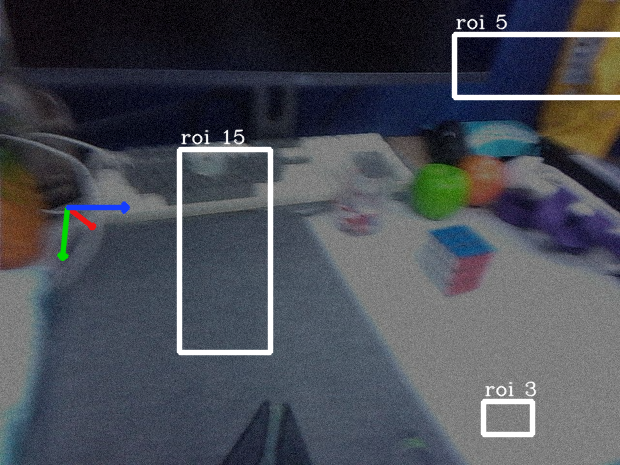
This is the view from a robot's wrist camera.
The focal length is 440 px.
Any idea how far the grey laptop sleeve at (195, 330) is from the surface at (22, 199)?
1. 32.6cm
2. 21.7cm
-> 2
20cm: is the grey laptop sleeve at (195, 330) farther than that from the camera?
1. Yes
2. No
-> 1
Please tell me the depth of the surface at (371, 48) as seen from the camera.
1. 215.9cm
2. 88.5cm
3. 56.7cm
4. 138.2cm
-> 3
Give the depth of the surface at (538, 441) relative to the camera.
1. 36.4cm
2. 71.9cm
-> 1
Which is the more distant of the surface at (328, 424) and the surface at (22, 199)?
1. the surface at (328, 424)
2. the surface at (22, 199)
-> 2
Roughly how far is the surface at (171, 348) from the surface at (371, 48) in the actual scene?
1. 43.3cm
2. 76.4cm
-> 1
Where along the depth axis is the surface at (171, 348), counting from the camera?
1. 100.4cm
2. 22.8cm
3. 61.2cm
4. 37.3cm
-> 4
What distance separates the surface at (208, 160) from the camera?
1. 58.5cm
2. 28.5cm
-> 1
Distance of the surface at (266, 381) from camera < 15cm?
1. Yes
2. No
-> 2
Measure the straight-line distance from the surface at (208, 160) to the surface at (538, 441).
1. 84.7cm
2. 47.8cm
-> 2
